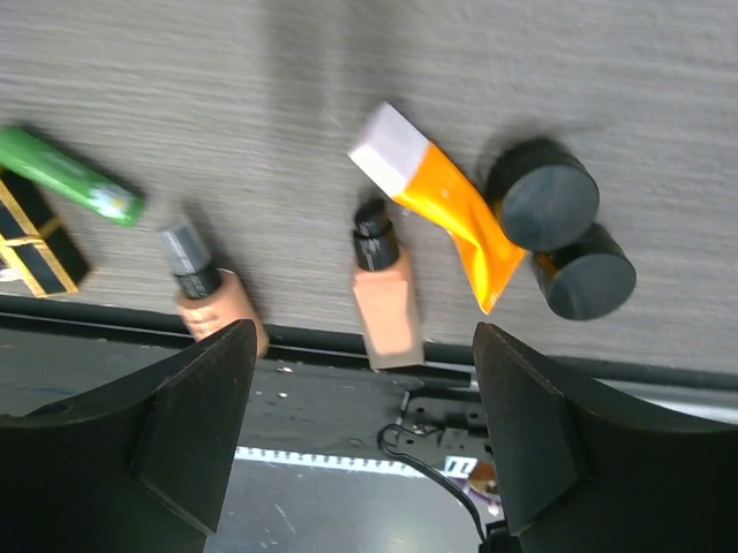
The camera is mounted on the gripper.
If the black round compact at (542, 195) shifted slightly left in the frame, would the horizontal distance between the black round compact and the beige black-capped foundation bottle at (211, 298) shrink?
Yes

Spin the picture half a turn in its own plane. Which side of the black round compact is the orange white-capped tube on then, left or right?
Right

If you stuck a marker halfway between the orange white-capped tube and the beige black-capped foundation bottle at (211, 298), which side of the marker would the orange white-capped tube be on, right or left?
Right

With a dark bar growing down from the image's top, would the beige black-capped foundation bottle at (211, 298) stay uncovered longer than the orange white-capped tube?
Yes

